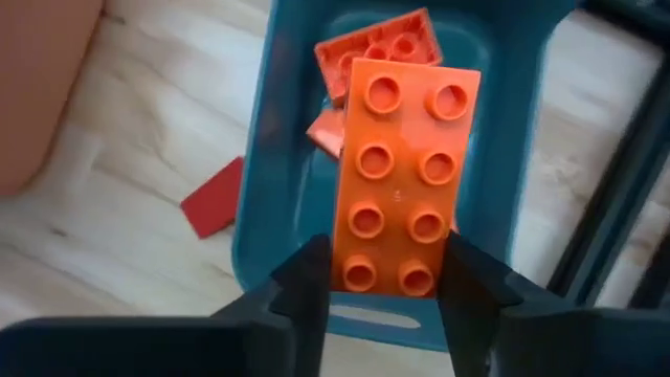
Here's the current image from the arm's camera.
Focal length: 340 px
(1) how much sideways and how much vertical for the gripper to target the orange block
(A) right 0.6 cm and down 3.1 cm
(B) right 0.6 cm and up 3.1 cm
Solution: B
